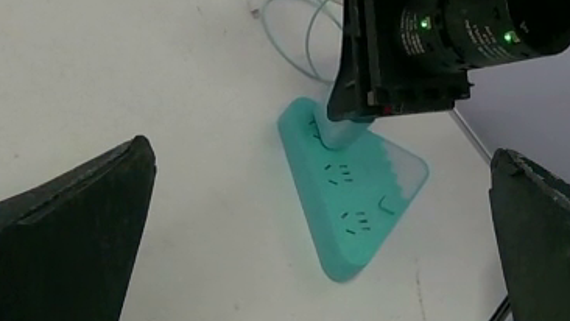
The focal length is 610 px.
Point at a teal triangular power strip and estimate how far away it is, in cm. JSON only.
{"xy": [358, 187], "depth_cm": 48.9}
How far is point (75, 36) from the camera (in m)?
0.44
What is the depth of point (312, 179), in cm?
47.6
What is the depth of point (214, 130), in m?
0.47
